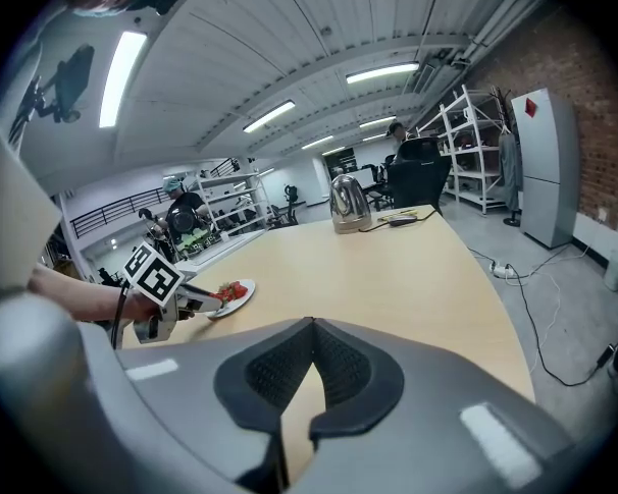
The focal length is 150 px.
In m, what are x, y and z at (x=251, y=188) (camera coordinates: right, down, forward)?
(-1.567, -1.564, 3.906)

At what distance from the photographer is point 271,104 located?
2261mm

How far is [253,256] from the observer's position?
26.34 inches

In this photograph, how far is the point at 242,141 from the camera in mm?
3638

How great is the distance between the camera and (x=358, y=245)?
0.445 metres

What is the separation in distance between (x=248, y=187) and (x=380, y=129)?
4.842 metres

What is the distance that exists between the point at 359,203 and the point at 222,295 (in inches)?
20.26

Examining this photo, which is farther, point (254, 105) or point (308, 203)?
point (308, 203)

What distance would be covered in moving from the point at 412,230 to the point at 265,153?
5.647 metres

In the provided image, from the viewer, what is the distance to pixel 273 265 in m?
0.507

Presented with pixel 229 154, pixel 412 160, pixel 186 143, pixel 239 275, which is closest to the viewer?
pixel 239 275

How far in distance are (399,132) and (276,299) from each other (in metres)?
2.540

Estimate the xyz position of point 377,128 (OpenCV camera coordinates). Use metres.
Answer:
(2.334, -4.072, 4.219)

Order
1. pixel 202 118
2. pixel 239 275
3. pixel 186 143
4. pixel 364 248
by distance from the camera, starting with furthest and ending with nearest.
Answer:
1. pixel 186 143
2. pixel 202 118
3. pixel 239 275
4. pixel 364 248

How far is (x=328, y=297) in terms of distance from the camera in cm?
28.5

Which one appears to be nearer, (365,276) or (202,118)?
(365,276)

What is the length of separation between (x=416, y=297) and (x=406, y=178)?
1014mm

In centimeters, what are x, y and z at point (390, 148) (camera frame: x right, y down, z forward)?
(273.0, -336.4, 430.1)

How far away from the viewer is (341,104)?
2981 mm

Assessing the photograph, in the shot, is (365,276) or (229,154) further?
(229,154)

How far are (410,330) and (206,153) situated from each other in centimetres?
477.9

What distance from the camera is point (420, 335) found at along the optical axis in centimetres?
15.4

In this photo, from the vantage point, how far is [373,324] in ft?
0.656
